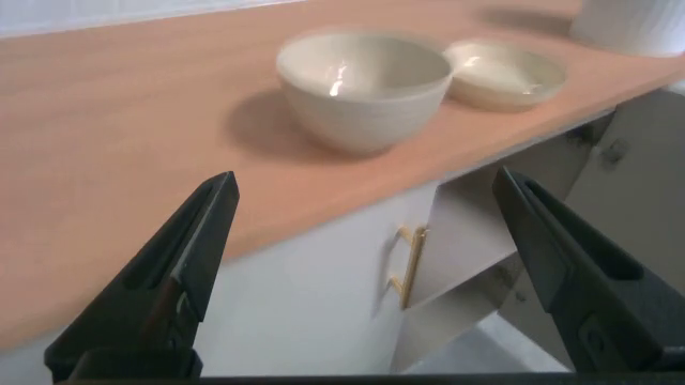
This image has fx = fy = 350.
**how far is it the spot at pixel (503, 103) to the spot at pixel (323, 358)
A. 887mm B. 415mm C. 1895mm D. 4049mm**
B

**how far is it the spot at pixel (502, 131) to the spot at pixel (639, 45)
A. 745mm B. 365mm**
B

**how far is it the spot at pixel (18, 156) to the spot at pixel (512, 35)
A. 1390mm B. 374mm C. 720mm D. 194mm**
C

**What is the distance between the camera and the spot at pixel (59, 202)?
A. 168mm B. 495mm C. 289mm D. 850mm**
C

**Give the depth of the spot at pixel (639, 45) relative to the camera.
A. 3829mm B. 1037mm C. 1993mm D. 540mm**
D

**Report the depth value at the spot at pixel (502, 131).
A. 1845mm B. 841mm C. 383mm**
C

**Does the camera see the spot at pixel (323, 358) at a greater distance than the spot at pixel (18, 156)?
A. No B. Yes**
B

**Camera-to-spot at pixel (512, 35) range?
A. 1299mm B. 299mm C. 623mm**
C

